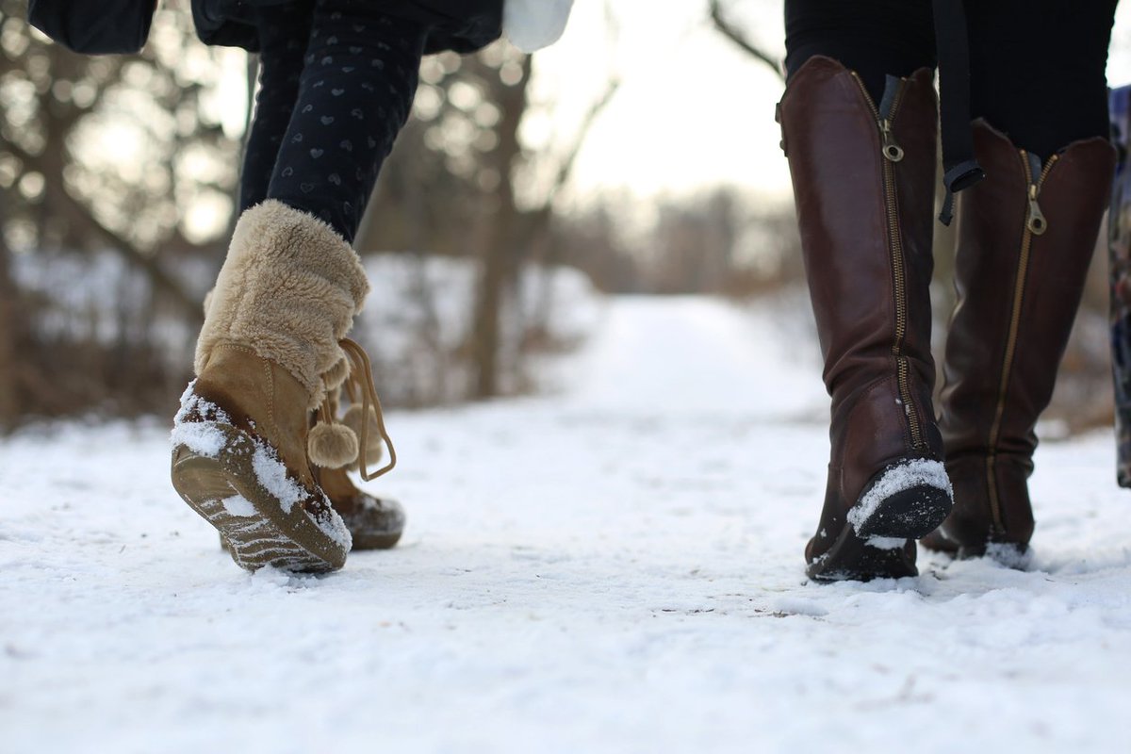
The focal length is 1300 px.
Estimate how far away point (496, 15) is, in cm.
118.1
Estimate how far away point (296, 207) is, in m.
1.037
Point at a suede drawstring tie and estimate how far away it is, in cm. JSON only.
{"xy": [343, 435], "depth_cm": 110.0}
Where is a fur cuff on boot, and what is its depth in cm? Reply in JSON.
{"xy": [286, 294], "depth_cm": 102.5}
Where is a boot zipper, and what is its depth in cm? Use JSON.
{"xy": [1013, 322], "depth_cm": 118.0}
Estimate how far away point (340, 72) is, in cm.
107.2
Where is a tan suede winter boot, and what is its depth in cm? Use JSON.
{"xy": [270, 390], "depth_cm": 101.7}
